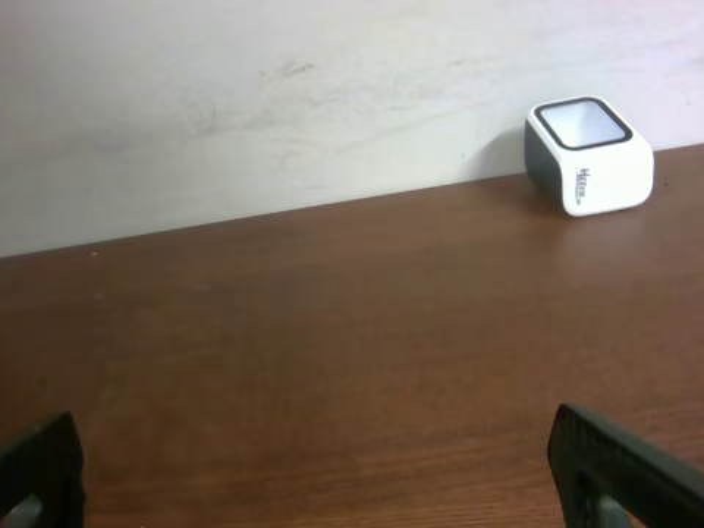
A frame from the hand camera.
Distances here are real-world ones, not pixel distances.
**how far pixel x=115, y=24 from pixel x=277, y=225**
about 29.6 cm

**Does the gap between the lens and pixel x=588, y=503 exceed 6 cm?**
yes

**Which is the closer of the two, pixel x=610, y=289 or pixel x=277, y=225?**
pixel x=610, y=289

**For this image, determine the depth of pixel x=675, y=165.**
about 58.1 cm

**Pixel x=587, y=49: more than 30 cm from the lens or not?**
yes

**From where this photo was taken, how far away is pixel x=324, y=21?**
about 53.2 cm

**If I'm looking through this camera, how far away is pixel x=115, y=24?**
about 52.1 cm

